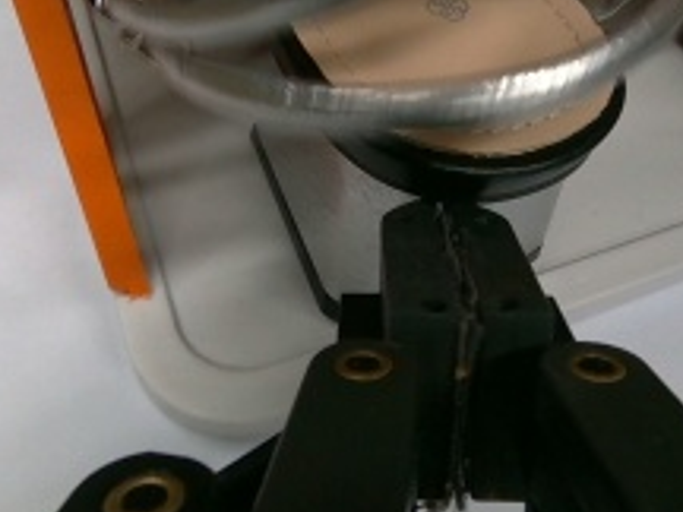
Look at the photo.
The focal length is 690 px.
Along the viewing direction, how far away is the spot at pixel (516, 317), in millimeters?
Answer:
approximately 73 millimeters
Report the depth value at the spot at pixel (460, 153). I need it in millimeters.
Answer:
approximately 81 millimeters
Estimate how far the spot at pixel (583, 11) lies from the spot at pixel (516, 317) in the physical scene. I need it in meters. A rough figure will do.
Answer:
approximately 0.05 meters
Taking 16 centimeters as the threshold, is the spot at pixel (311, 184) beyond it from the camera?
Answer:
no
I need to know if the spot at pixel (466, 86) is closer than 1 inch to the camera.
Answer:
no
